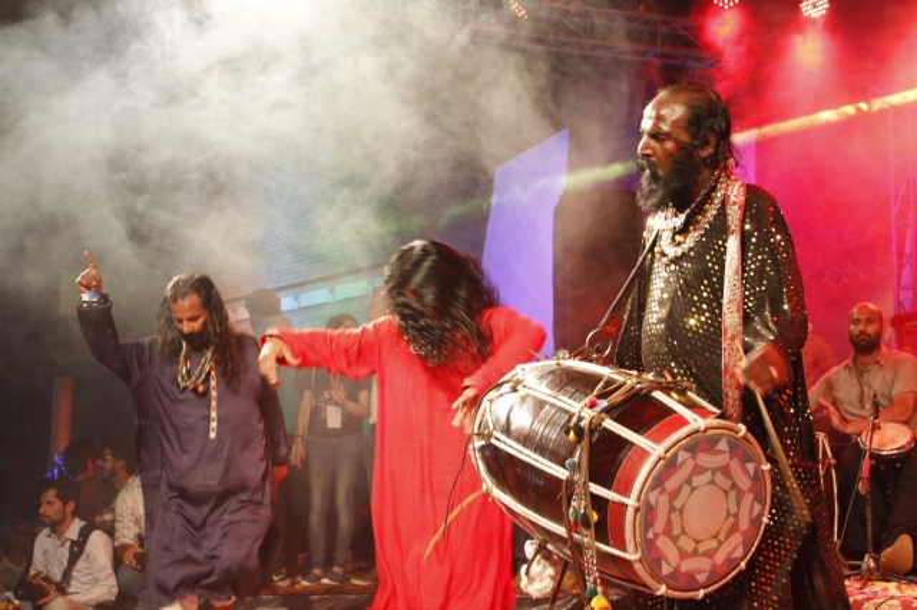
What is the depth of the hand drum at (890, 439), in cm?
584.0
